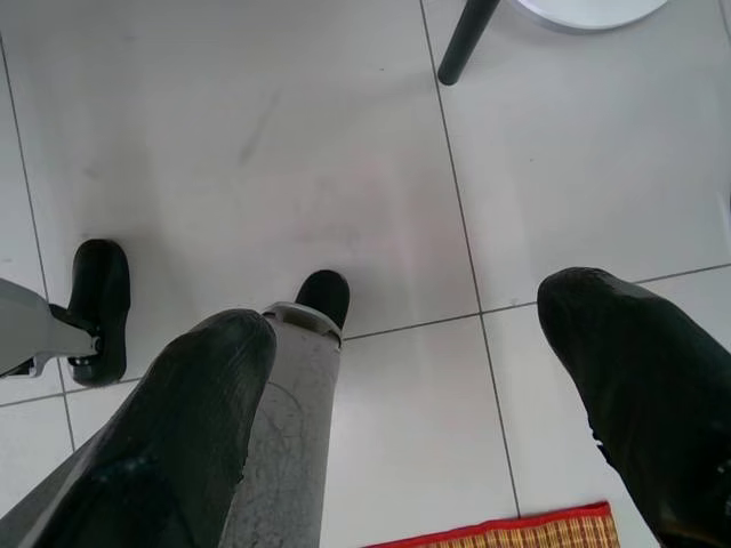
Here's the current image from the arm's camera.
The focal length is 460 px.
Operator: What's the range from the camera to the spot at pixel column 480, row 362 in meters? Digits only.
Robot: 0.630
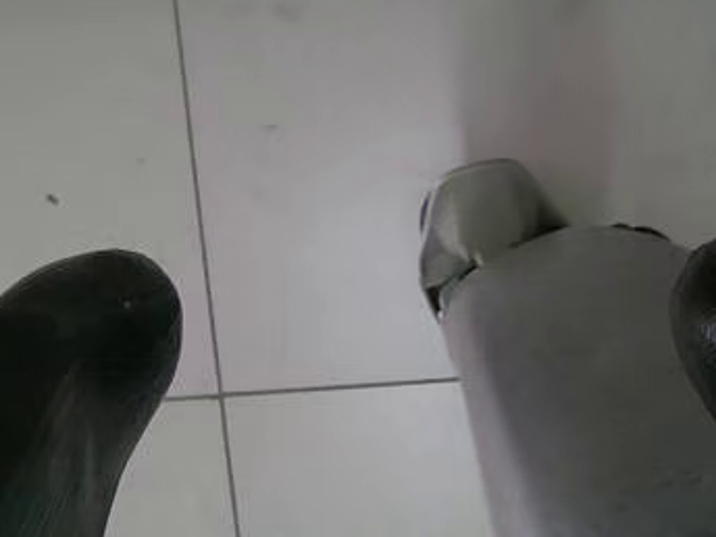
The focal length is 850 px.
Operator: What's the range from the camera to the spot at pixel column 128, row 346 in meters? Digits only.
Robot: 0.086
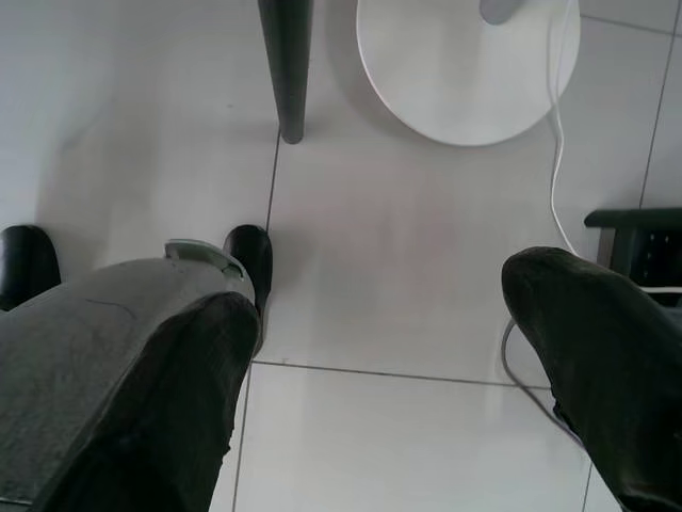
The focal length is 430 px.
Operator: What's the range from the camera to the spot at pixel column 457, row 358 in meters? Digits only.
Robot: 0.646
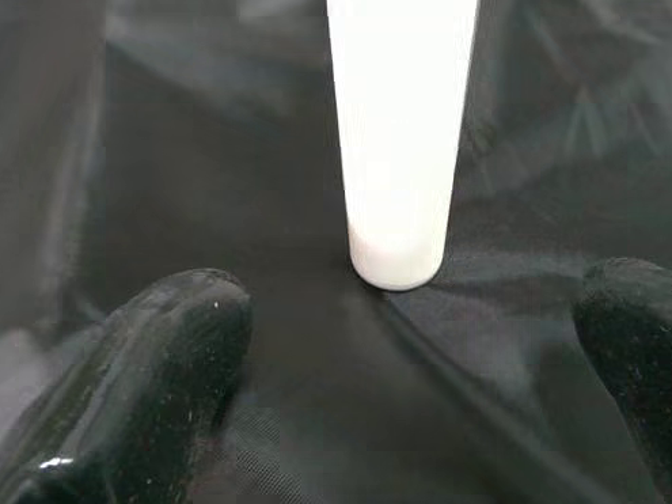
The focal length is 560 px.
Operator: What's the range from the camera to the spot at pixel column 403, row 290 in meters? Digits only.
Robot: 0.130
